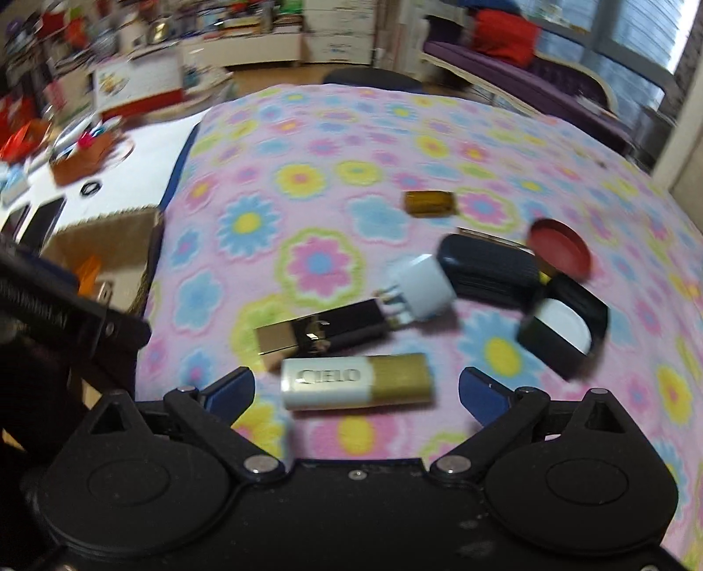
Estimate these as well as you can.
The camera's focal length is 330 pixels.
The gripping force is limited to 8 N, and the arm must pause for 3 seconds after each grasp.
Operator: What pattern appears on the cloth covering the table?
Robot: The cloth has a pattern of multicoloured flowers on a pale pink background.
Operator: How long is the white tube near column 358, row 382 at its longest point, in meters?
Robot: 0.084
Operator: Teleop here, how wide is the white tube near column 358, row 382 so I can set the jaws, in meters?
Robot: 0.029
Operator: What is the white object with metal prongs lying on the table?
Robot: It is a power plug or adapter.
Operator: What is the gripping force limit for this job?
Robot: 8 N
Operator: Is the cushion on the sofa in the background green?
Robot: No, it is red.
